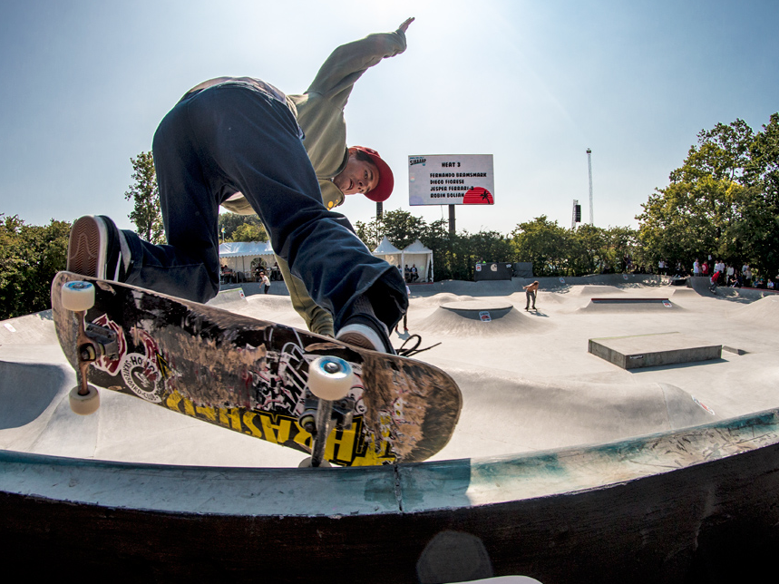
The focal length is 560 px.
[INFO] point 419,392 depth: 97.4 cm
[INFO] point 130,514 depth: 71.5 cm
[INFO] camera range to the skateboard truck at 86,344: 100.9 cm
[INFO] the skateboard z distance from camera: 101.6 cm
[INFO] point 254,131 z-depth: 114.7 cm
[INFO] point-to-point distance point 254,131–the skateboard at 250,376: 51.0 cm
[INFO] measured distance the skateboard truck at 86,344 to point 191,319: 18.5 cm
